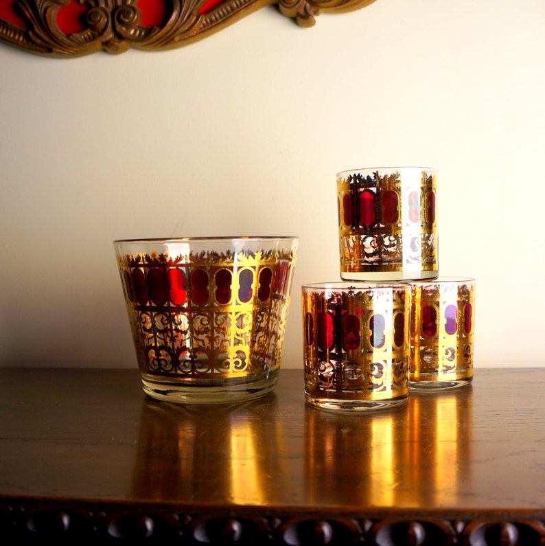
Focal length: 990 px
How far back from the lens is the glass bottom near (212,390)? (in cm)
76.2 cm

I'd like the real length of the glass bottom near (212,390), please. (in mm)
101 mm

